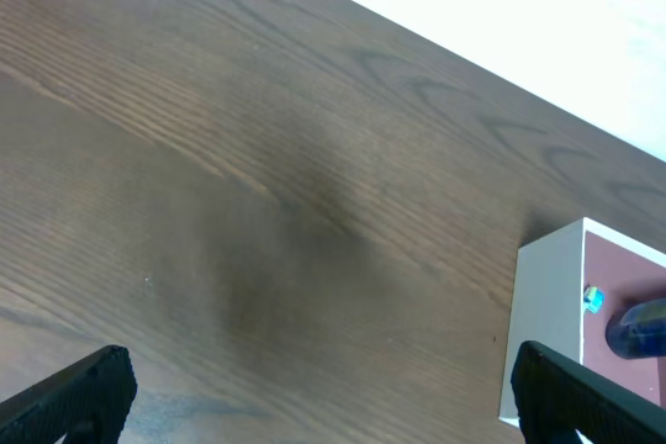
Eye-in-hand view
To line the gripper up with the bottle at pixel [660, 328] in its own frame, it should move 12.7 inches to the right and 7.0 inches down.
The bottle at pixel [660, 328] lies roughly 16.9 inches from the fingertips.
